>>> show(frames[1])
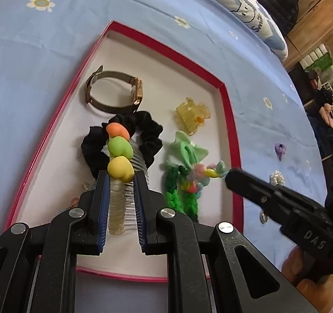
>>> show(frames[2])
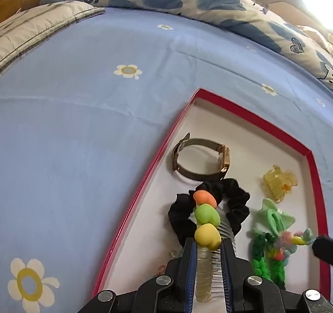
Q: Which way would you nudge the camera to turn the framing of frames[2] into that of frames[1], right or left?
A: Right
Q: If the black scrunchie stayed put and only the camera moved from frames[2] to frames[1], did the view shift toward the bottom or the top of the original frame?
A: The bottom
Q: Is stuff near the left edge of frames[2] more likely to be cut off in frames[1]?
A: Yes
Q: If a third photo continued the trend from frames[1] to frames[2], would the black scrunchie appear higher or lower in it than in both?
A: Lower
